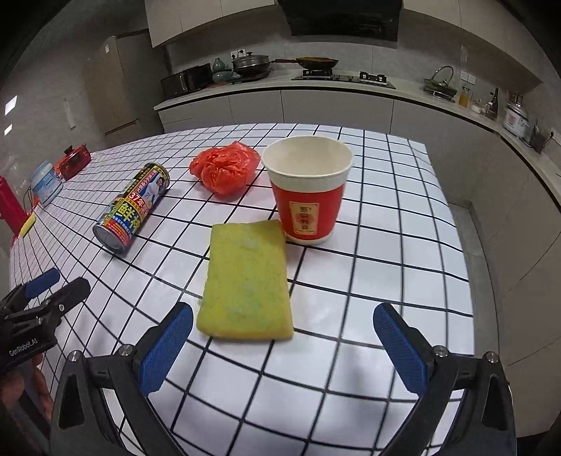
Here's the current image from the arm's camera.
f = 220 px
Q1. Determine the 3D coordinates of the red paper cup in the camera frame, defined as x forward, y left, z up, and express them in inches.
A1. (7.2, -0.8, 2.6)

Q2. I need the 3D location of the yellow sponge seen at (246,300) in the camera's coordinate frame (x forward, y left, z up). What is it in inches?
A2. (5.7, 1.0, -1.6)

